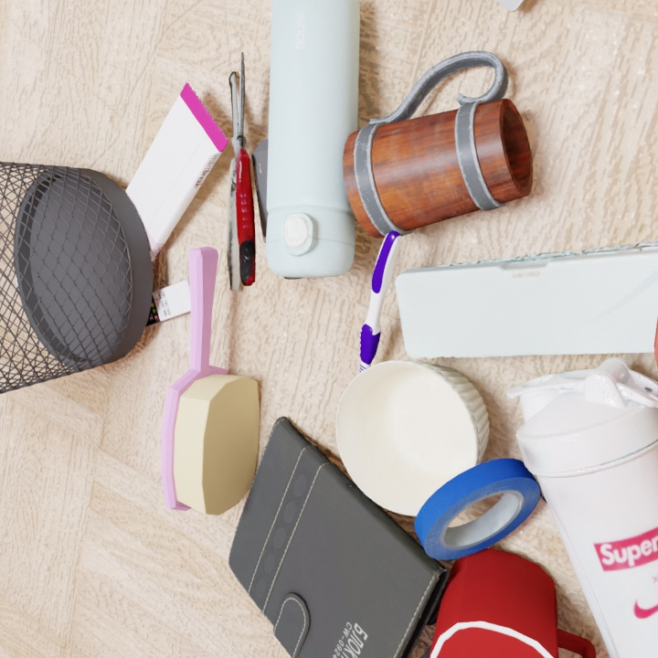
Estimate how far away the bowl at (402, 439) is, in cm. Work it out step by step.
Opposite edges: (409, 360), (409, 517)
Physical span across the view ≈ 11.7 cm
Apparent span = 517 − 360 = 157 px
Focal length ≈ 840 px
Depth = focal length × physical span / apparent span = 840 × 11.7 / 157 = 62.6 cm
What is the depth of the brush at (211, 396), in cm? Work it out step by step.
Opposite edges: (212, 247), (195, 511)
Physical span across the view ≈ 22.4 cm
Apparent span = √((212 − 195)² + (511 − 247)²) = 265 px
Depth = focal length × physical span / apparent span = 840 × 22.4 / 265 = 71.0 cm
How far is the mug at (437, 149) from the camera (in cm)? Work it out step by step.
Opposite edges: (342, 174), (521, 118)
Physical span across the view ≈ 13.0 cm
Apparent span = √((521 − 342)² + (174 − 118)²) = 188 px
Depth = focal length × physical span / apparent span = 840 × 13.0 / 188 = 58.1 cm
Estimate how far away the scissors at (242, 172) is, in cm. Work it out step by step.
Opposite edges: (242, 55), (242, 287)
Physical span across the view ≈ 18.8 cm
Apparent span = 287 − 55 = 232 px
Depth = focal length × physical span / apparent span = 840 × 18.8 / 232 = 68.1 cm
